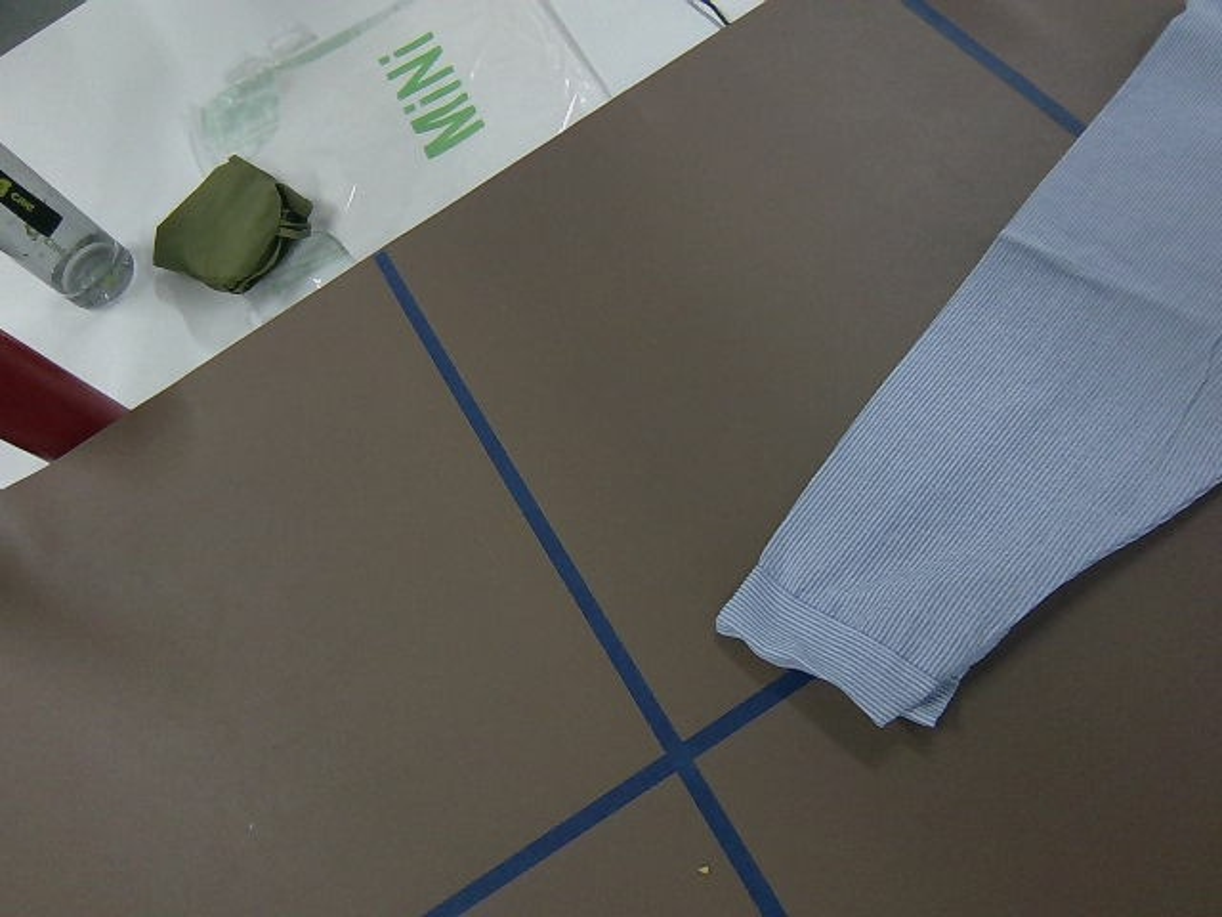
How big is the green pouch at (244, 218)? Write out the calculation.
Physical size ≈ 10.7 cm
Endpoints: (189, 274), (280, 183)
Size in the image = √((280 - 189)² + (274 - 183)²) = 129 px
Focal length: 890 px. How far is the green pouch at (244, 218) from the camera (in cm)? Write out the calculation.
Depth = focal length × physical size / size in the image = 890 × 10.7 / 129 = 73.8 cm
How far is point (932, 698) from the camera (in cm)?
41.8
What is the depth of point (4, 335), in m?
0.602
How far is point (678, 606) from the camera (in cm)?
47.1
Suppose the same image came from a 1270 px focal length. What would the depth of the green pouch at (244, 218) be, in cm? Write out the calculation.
Depth = focal length × physical size / size in the image = 1270 × 10.7 / 129 = 105.3 cm
